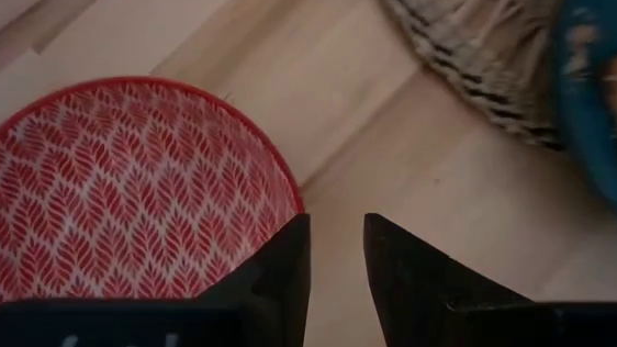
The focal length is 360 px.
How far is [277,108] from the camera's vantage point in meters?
0.178

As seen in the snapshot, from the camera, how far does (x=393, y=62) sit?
18.5cm

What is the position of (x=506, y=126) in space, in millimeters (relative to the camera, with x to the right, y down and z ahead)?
(108, -25, 192)

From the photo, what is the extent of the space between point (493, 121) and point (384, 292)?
0.479 feet

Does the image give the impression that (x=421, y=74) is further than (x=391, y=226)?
Yes

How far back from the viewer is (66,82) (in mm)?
163

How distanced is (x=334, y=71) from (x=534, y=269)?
15.8cm

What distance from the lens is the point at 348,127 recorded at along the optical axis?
0.601 ft

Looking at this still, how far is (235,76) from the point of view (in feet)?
0.572

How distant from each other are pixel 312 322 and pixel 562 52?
0.189 meters

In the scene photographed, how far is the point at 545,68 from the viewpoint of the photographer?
0.187m

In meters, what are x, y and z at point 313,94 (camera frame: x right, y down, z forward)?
(0.002, -0.040, 0.180)

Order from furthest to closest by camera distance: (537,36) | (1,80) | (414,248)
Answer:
(537,36), (1,80), (414,248)

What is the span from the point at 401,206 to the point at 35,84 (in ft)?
0.612

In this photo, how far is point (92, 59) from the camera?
165 millimetres

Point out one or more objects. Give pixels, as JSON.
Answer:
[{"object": "small pink patterned bowl", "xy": [99, 198]}]

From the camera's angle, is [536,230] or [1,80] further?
[536,230]

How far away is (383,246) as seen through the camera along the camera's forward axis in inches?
3.32
